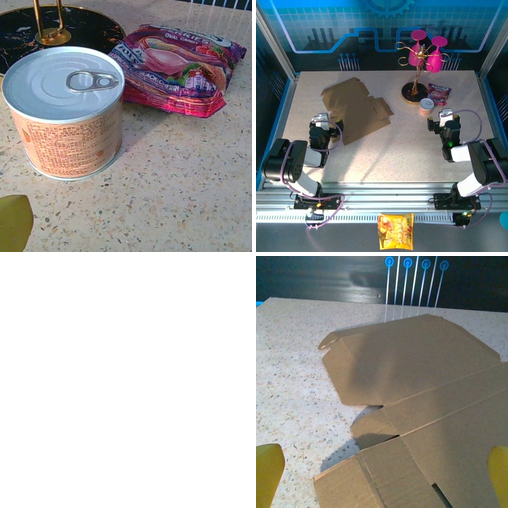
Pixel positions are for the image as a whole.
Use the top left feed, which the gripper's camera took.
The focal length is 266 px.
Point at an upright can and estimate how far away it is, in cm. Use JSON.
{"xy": [66, 111], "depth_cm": 15.1}
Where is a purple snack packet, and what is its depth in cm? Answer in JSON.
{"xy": [177, 70], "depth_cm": 24.0}
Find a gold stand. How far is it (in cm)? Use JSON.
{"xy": [9, 36], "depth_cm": 26.8}
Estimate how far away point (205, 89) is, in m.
0.219
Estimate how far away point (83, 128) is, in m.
0.154
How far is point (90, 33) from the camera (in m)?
0.292
